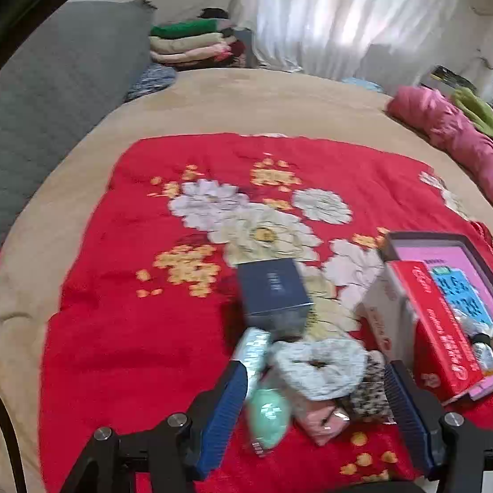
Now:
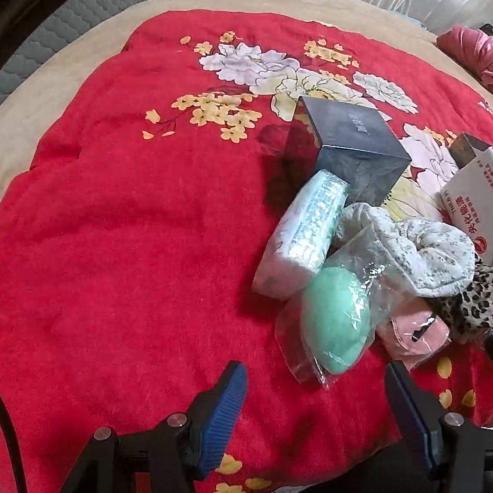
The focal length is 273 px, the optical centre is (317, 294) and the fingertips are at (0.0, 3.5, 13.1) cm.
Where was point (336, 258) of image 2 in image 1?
[264, 382]
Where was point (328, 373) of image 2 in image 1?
[265, 449]
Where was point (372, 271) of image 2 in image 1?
[285, 389]
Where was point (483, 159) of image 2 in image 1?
[383, 274]
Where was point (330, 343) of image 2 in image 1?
[260, 433]
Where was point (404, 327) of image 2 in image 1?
[314, 418]
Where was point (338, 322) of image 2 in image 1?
[263, 421]
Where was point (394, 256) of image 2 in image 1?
[292, 382]
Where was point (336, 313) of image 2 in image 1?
[262, 416]
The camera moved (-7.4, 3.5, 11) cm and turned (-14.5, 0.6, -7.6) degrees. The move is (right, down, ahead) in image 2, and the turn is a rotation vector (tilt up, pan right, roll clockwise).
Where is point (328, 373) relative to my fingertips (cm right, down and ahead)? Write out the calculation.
In image 1: (265, 449)
Lens distortion: too large to triangulate
Estimated depth ≈ 14.1 cm
Right of the camera = (x - centre x) · depth / focal length = (328 - 317) · 14.1 / 273 = 0.6 cm
Down from the camera = (y - centre y) · depth / focal length = (373 - 294) · 14.1 / 273 = 4.1 cm
Offset = (right, down, depth) - fingertips = (0.6, 4.1, 14.1) - (0.0, 3.5, 13.1) = (0.6, 0.6, 1.0) cm
Would closing now pinch that exact spot? maybe
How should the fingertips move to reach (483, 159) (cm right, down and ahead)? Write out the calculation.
In image 1: (383, 274)
Lens distortion: too large to triangulate
Estimated depth ≈ 20.2 cm
Right of the camera ≈ 15.8 cm
Down from the camera ≈ -13.0 cm
Offset = (right, down, depth) - fingertips = (15.8, -13.0, 20.2) - (0.0, 3.5, 13.1) = (15.8, -16.5, 7.1) cm
Would closing now pinch that exact spot? no
